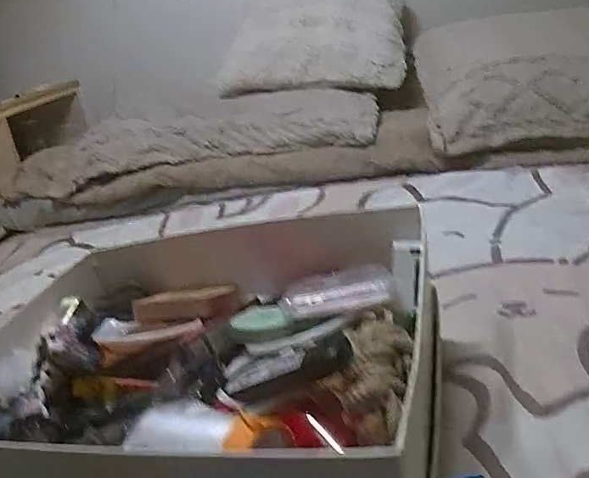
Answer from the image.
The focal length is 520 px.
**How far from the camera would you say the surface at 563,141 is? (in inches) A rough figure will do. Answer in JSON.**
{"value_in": 32}

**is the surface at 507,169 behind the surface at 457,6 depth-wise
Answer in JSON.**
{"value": false}

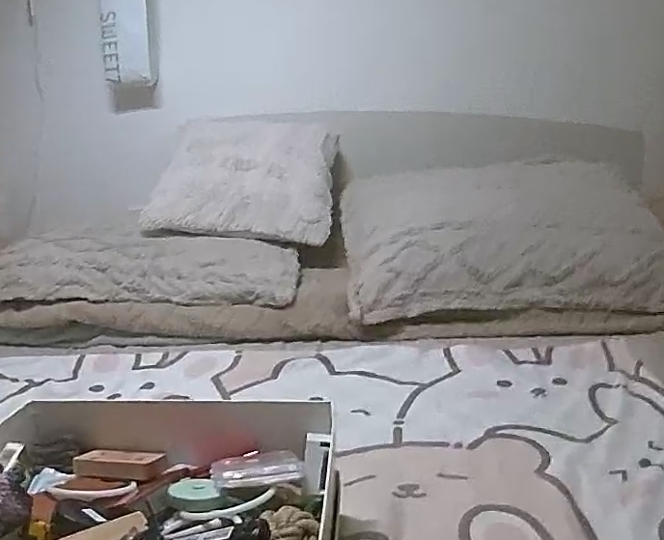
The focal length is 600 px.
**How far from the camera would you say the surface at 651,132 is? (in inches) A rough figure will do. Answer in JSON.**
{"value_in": 55}

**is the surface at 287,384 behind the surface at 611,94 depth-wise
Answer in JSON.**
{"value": false}

